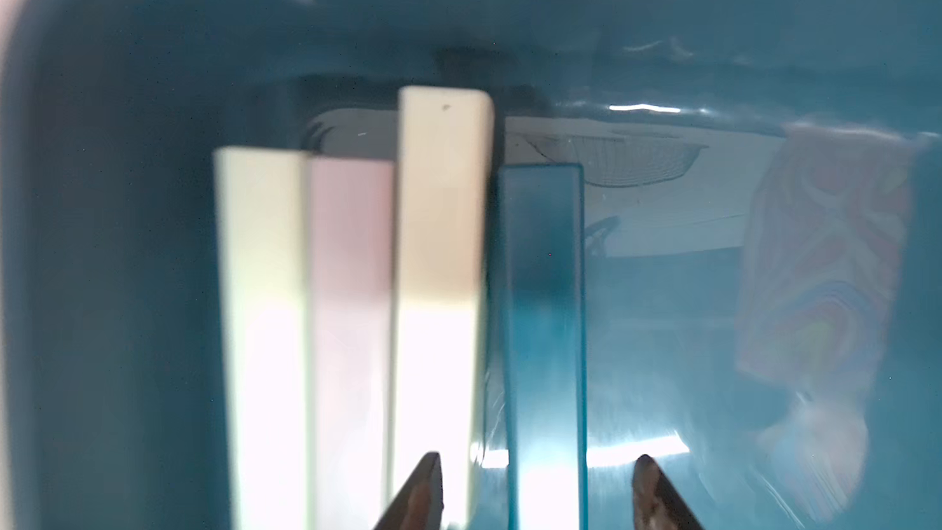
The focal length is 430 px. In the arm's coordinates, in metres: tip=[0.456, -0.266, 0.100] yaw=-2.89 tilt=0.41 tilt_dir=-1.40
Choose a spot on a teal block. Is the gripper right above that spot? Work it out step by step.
Teal block: at (545, 363)
Where the gripper would land: (525, 392)
Offset right in the picture ~ 0.007 m
Offset up in the picture ~ 0.010 m
Picture right, in the arm's axes = (cos(yaw), sin(yaw)) = (cos(-2.89), sin(-2.89)) = (-0.969, -0.249)
Picture up, in the arm's axes = (-sin(yaw), cos(yaw)) = (0.249, -0.969)
Move = offset right * picture right + offset up * picture up = 0.007 * (-0.969, -0.249) + 0.010 * (0.249, -0.969) = (-0.004, -0.011) m
Target = tip + move = (0.456, -0.266) + (-0.004, -0.011) = (0.452, -0.277) m
Distance to move = sqrt((-0.004)**2 + (-0.011)**2) = 0.012 m
Lined up (within 0.02 m)? 0.012 < 0.02, so yes
